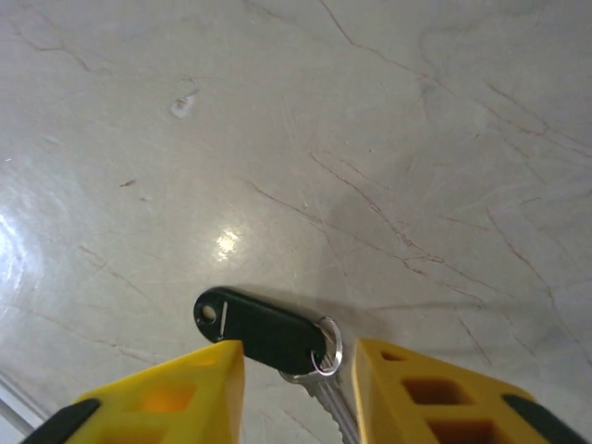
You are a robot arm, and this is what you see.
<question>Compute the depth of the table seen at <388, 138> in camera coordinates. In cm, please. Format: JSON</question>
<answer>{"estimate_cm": 10.0}</answer>
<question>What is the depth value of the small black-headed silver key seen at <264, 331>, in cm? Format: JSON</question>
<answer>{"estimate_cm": 12.3}</answer>
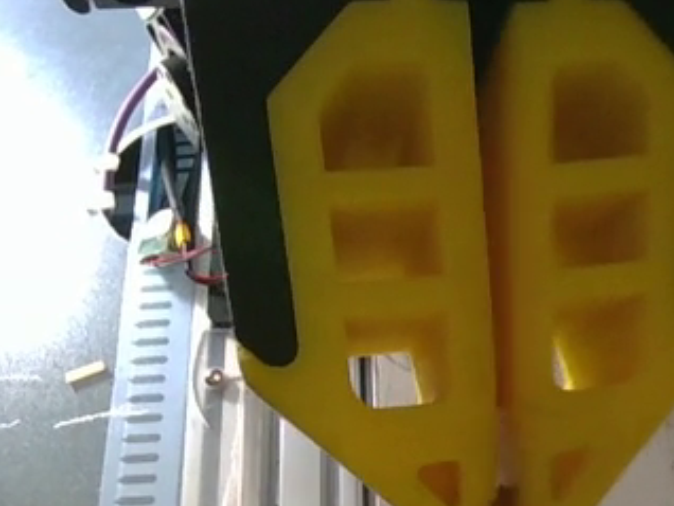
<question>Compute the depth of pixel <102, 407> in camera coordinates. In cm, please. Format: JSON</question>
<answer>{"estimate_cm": 44.6}</answer>
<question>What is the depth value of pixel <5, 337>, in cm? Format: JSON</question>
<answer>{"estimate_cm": 47.5}</answer>
